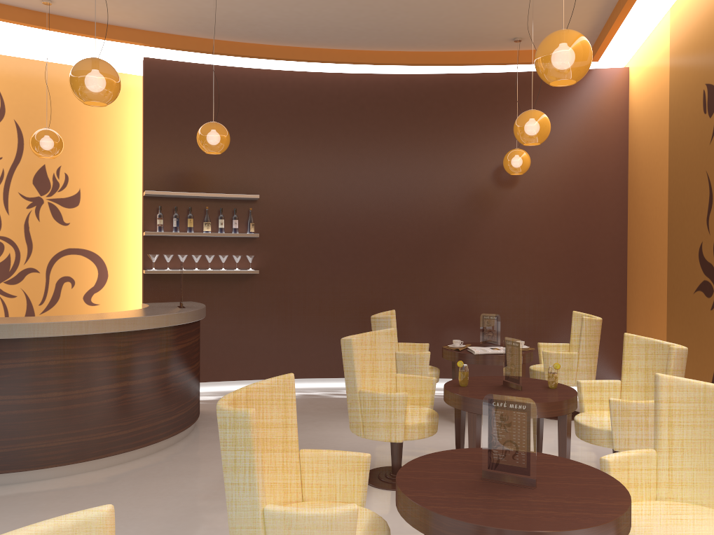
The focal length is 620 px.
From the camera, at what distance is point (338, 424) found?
229 inches

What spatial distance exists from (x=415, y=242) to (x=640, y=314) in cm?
262

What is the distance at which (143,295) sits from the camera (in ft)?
22.9

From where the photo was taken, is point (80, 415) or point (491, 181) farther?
point (491, 181)

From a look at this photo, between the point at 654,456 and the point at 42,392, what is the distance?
12.4ft

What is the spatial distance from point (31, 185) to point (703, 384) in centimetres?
694

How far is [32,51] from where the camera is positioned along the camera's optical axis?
7.03 m

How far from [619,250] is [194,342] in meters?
4.92

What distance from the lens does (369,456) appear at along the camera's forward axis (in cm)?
273

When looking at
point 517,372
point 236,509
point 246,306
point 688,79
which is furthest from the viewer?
point 246,306

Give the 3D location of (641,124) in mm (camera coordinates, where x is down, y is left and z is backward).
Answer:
(-1534, -3061, -6686)

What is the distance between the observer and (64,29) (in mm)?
6328

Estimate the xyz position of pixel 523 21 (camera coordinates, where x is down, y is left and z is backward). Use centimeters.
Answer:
(-253, -171, -638)

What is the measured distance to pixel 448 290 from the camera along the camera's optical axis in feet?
24.7

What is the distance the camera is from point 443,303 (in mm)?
7547

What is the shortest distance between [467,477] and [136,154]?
648 centimetres

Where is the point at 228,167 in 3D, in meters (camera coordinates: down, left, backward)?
(-1.18, 1.50, -7.29)

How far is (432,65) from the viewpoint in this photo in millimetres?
7383

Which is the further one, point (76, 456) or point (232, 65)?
point (232, 65)

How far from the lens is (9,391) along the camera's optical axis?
417 centimetres

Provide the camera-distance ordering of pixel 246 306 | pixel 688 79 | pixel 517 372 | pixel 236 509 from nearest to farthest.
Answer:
pixel 236 509
pixel 517 372
pixel 688 79
pixel 246 306

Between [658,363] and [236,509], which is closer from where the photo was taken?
[236,509]

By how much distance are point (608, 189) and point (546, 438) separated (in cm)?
331
